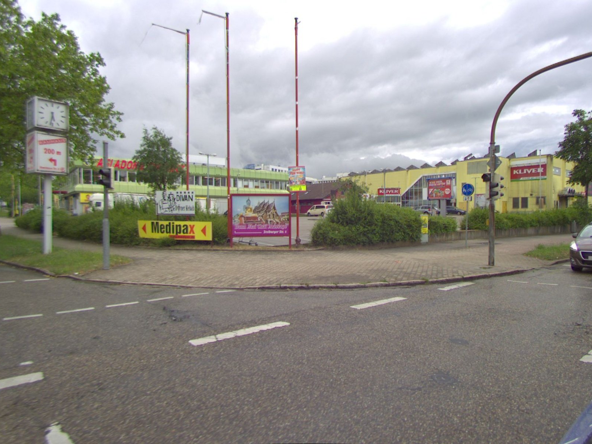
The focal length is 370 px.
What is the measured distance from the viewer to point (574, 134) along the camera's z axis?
60.6ft

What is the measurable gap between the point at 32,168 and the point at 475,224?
23627 mm

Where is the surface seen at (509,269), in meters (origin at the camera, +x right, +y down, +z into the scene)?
(6.51, 1.39, 10.96)

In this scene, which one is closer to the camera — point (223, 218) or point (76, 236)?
point (223, 218)

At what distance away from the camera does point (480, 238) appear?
74.6ft

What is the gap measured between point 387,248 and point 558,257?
6.54 metres

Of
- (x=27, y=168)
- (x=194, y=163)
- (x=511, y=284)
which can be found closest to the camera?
(x=511, y=284)

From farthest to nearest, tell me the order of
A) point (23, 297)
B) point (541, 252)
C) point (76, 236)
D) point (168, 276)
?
point (76, 236), point (541, 252), point (168, 276), point (23, 297)

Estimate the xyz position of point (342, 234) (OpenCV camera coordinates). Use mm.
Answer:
(1979, 484, 15457)

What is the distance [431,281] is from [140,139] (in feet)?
53.1

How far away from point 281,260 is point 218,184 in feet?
170

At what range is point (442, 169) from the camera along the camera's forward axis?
3029 inches

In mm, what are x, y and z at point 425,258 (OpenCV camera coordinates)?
(4598, 1256, 12867)

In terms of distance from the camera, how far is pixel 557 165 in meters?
61.1

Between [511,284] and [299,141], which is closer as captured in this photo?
[511,284]

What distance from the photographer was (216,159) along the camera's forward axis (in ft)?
203

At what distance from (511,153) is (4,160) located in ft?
236

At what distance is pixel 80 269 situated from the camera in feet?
34.5

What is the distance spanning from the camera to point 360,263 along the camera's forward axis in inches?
450

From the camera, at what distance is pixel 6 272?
10538 millimetres

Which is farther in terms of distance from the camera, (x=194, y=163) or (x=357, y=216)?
(x=194, y=163)

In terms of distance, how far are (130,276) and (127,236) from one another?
6.77m

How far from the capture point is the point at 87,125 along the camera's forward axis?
21769 millimetres
